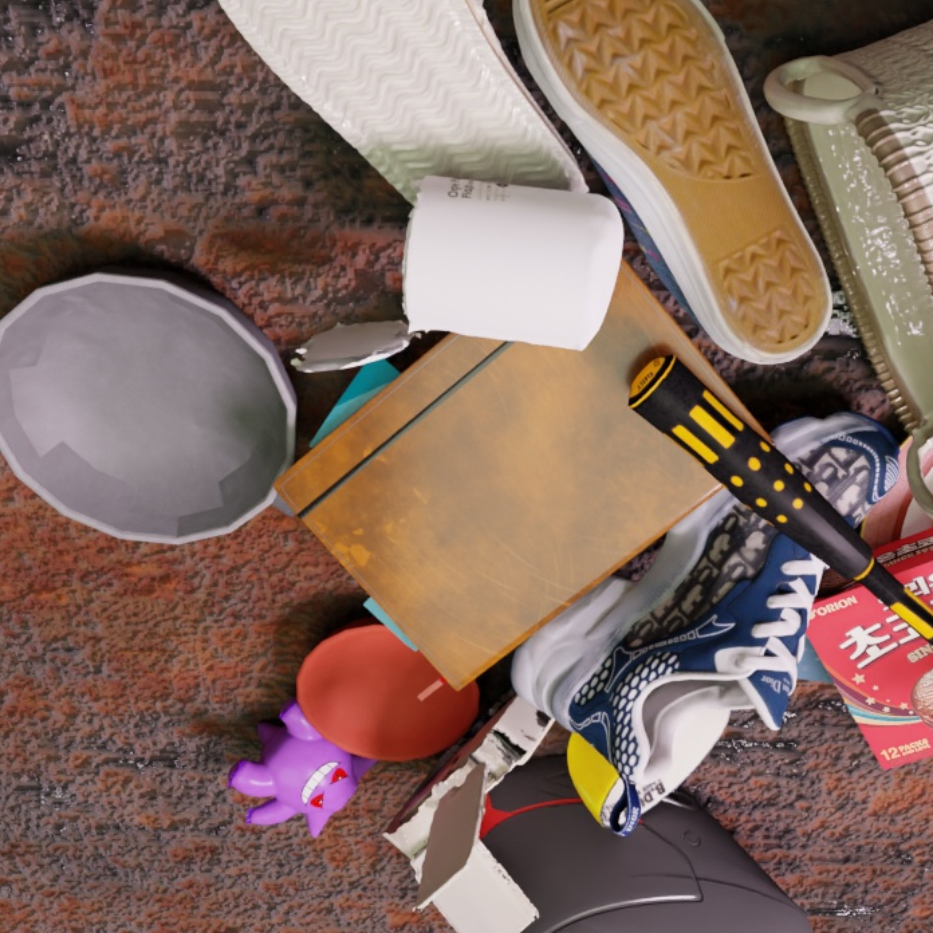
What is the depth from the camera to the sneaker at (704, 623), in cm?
70.8
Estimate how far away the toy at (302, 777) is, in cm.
86.7
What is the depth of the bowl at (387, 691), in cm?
83.6
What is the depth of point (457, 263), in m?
0.574
